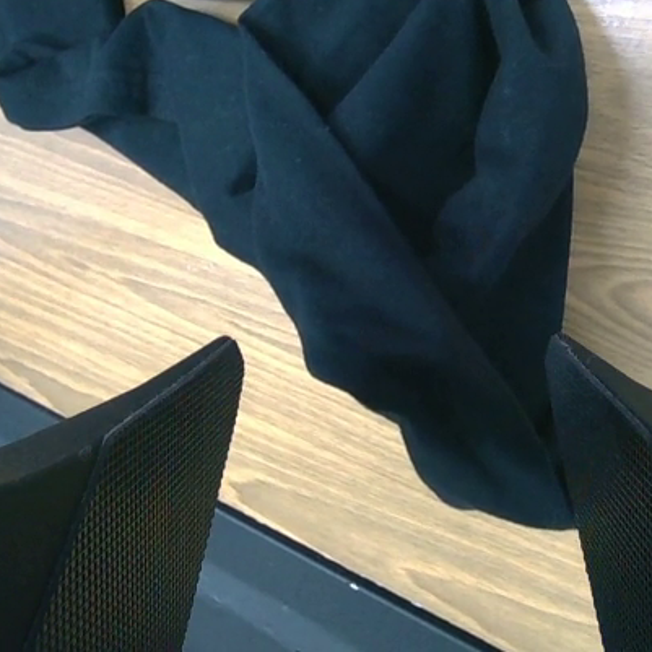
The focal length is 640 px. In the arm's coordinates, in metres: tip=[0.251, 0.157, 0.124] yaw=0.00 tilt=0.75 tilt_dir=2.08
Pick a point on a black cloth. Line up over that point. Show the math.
Black cloth: at (369, 139)
Going straight down, the gripper lands at: (435, 315)
Error right in the image ≈ -0.027 m
Error up in the image ≈ 0.046 m
Image right, in the arm's axes = (cos(yaw), sin(yaw)) = (cos(0.00), sin(0.00)) = (1.000, 0.000)
Image up, in the arm's axes = (-sin(yaw), cos(yaw)) = (0.000, 1.000)
Move = error right · image right + error up · image up = -0.027 · (1.000, 0.000) + 0.046 · (0.000, 1.000) = (-0.027, 0.046) m
Target = tip + move = (0.251, 0.157) + (-0.027, 0.046) = (0.224, 0.203) m
Length of the move = √((-0.027)² + 0.046²) = 0.053 m
Already lined up (within 0.02 m)? 0.053 ≥ 0.02, so no
